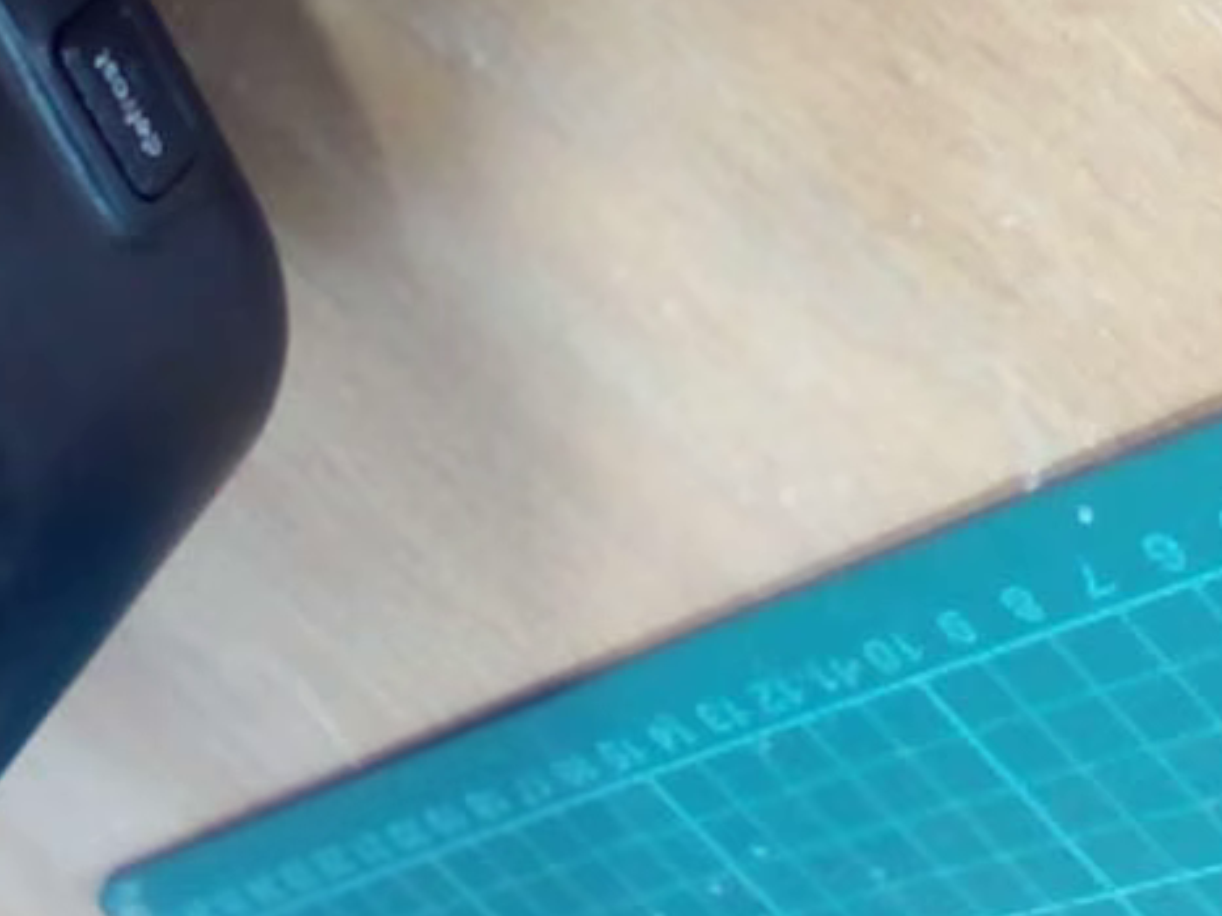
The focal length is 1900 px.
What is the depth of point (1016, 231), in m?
0.317
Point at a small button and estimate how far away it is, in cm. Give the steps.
Location: (113, 66)
Edge pixels: (80, 11), (180, 177)
Size in pixels = sqrt((180 - 80)^2 + (177 - 11)^2) = 194 px
Real size ≈ 3.1 cm
Distance = focal length * real size / size in pixels = 1900 * 3.1 / 194 = 30.4 cm
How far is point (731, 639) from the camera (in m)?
0.390
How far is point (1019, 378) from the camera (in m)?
0.332
